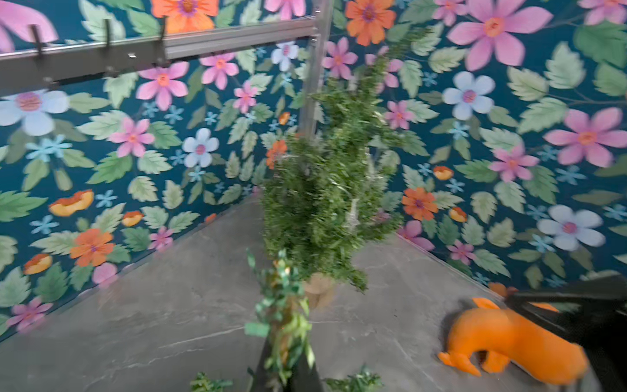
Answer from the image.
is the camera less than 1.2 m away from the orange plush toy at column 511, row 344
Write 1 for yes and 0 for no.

1

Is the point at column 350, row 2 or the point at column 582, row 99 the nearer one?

the point at column 582, row 99

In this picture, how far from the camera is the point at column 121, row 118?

0.462 m

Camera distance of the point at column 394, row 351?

0.560 m

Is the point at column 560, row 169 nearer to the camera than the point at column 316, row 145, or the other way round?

the point at column 316, row 145

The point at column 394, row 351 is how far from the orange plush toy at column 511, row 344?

0.197 m

